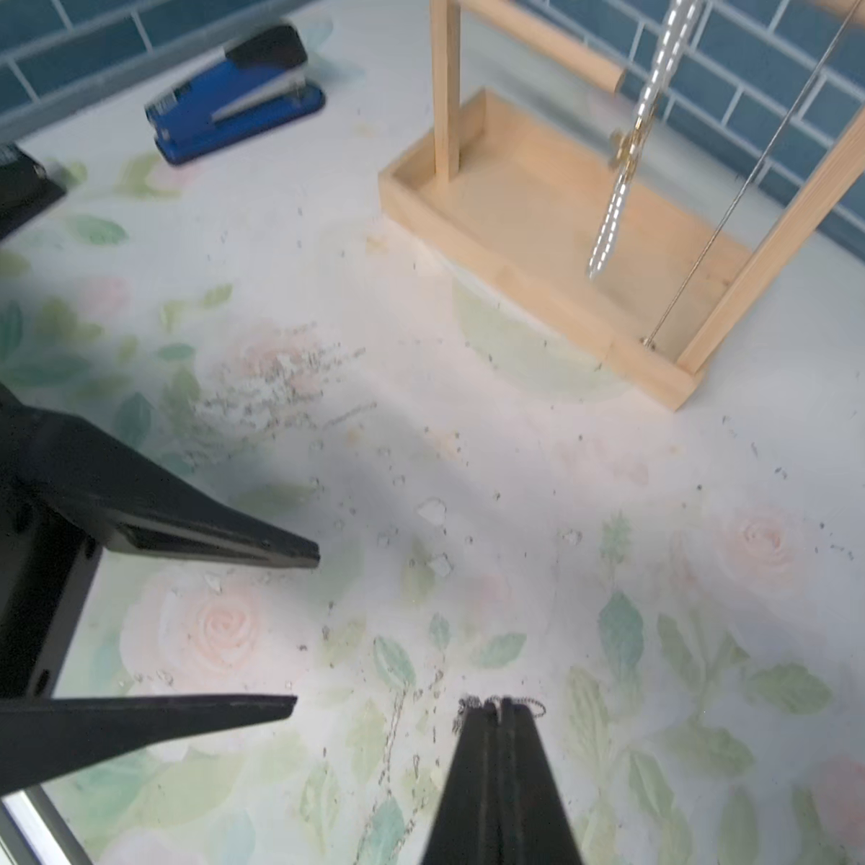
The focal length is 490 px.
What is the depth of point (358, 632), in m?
0.30
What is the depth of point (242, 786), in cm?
26.9
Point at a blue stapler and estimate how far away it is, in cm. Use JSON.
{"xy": [247, 94], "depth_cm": 43.3}
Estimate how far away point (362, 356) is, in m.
0.38
